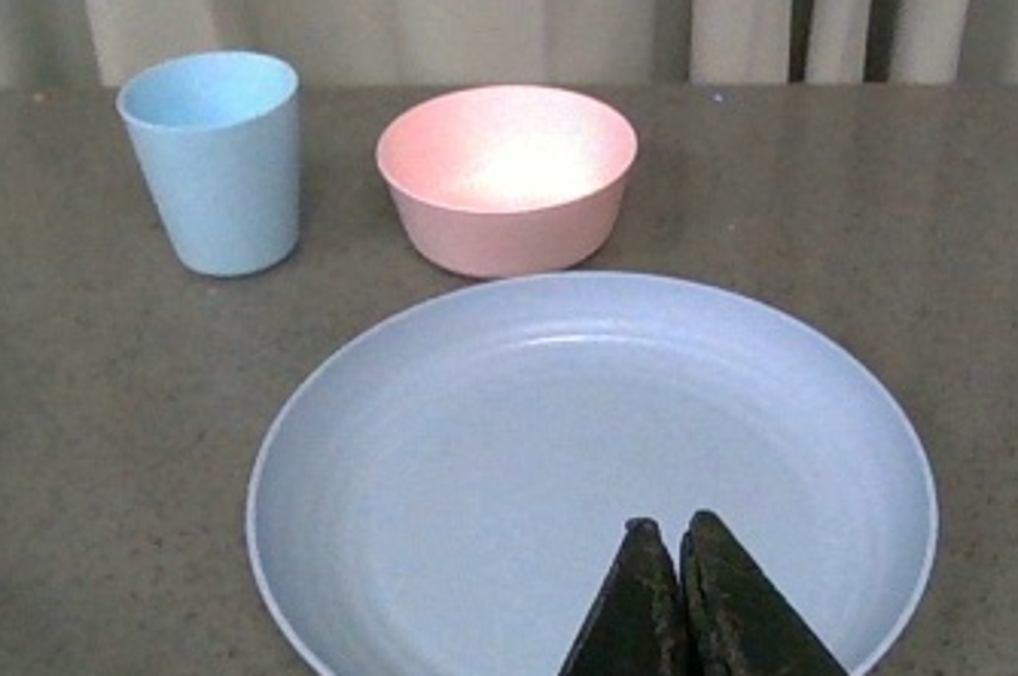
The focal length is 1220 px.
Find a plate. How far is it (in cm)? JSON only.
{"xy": [455, 473], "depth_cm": 42.5}
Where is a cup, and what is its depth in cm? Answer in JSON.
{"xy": [239, 199], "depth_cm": 52.0}
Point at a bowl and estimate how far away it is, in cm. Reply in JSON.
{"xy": [501, 172], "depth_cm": 60.6}
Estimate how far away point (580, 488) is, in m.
0.420
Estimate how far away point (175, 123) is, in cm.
54.8
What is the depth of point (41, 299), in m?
0.534
